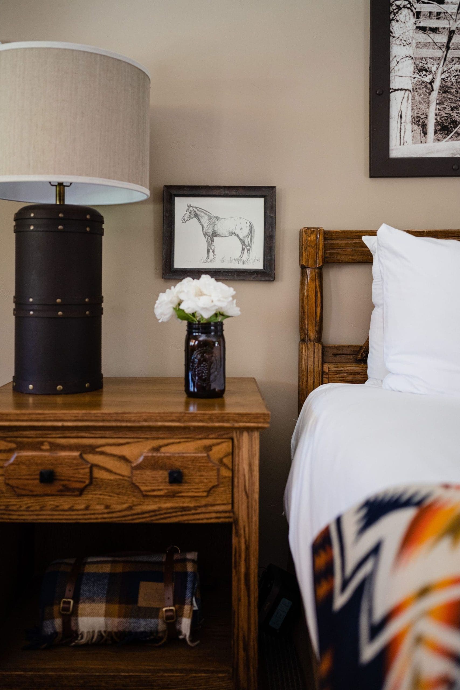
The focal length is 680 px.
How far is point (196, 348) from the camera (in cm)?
158.9
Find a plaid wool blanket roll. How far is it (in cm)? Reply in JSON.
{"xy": [118, 600], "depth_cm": 160.7}
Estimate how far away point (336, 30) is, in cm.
188.9
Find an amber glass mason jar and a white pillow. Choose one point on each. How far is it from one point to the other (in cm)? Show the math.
Amber glass mason jar: pixel (205, 360), depth ≈ 158.5 cm
White pillow: pixel (375, 320), depth ≈ 177.3 cm
Difference across the image ≈ 44.8 cm
Depth difference = 177.3 - 158.5 = 18.8 cm
Total distance = √(difference across the image² + depth difference²) = √(44.8² + 18.8²) = 48.6 cm
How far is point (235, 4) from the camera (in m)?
1.885
